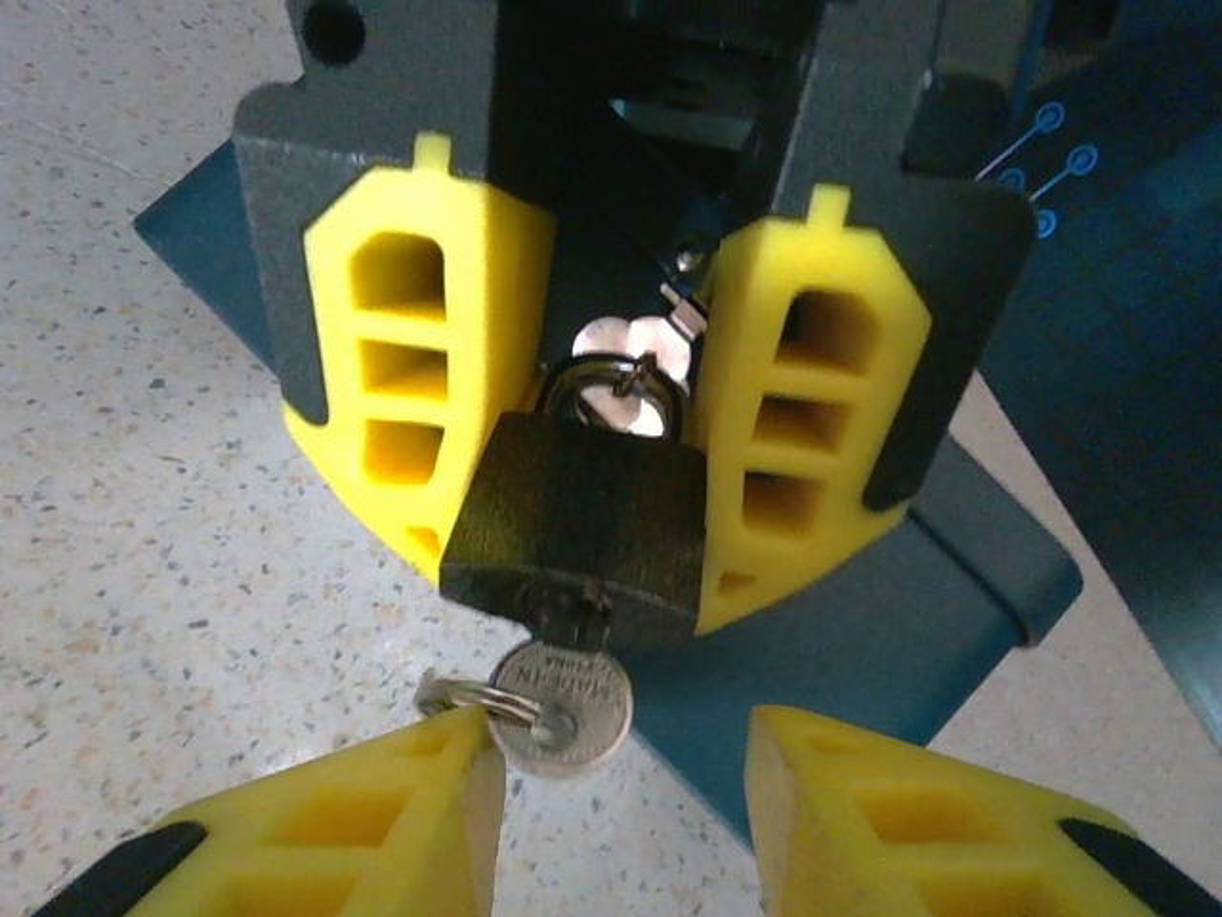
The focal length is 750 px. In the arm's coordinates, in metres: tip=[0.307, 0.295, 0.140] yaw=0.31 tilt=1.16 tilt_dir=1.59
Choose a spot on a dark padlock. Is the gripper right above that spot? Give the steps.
Dark padlock: at (579, 530)
Spot straight below the gripper: (624, 744)
Error right in the image ≈ -0.013 m
Error up in the image ≈ 0.022 m
Image right, in the arm's axes = (cos(yaw), sin(yaw)) = (cos(0.31), sin(0.31)) = (0.952, 0.305)
Image up, in the arm's axes = (-sin(yaw), cos(yaw)) = (-0.305, 0.952)
Move = error right × image right + error up × image up = -0.013 × (0.952, 0.305) + 0.022 × (-0.305, 0.952) = (-0.019, 0.017) m
Goal = tip + move = (0.307, 0.295) + (-0.019, 0.017) = (0.288, 0.312) m
Distance to move = √((-0.019)² + 0.017²) = 0.025 m
Lined up (within 0.02 m)? 0.025 ≥ 0.02, so no
